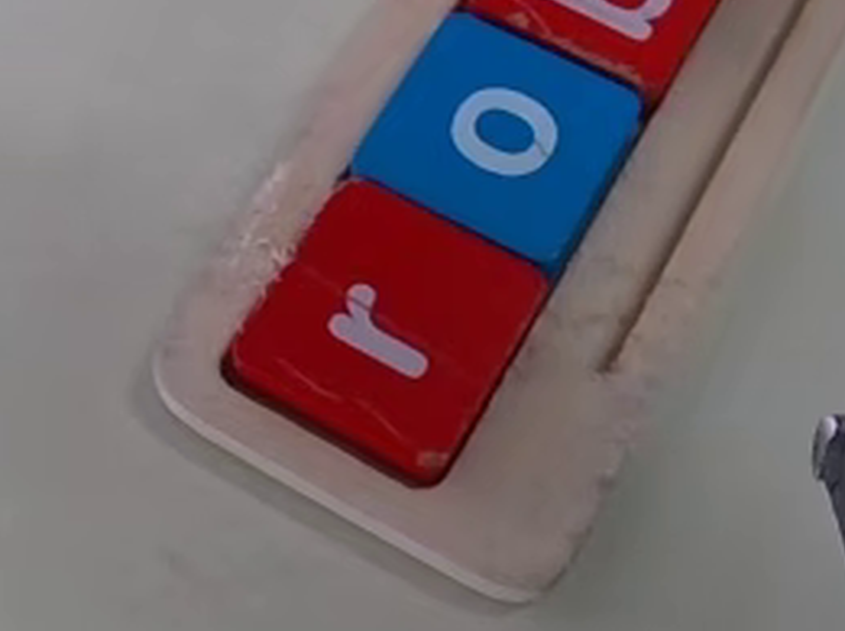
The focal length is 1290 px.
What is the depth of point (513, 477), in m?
0.162
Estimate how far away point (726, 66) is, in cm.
18.5
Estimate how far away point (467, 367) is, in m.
0.163
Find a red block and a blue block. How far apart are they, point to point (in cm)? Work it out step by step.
Red block: pixel (386, 331), depth ≈ 16.5 cm
Blue block: pixel (509, 137), depth ≈ 17.6 cm
Difference in the image plane ≈ 3.2 cm
Depth difference = 17.6 − 16.5 = 1.1 cm
Total distance = √(difference in the image plane² + depth difference²) = √(3.2² + 1.1²) = 3.4 cm
